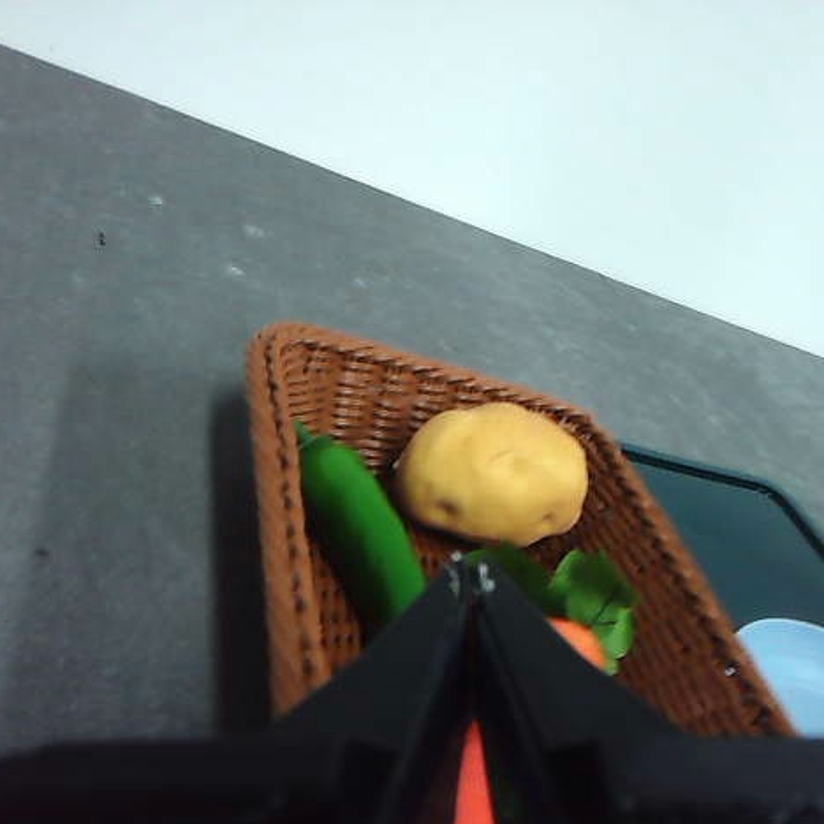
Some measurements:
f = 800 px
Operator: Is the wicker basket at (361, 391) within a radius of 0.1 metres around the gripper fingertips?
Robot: no
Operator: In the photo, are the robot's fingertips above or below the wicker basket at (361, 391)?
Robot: below
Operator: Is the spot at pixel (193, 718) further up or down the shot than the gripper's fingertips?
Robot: down
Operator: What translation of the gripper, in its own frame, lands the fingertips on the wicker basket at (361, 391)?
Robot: 0.051 metres left, then 0.045 metres down, then 0.239 metres forward
